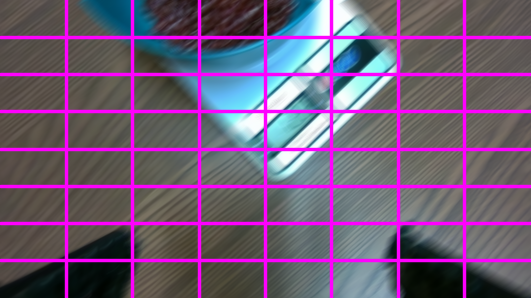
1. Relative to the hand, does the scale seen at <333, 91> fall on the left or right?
Right.
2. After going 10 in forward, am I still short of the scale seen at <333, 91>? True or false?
False.
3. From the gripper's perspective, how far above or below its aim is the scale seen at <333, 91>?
Up: 0.6 in.
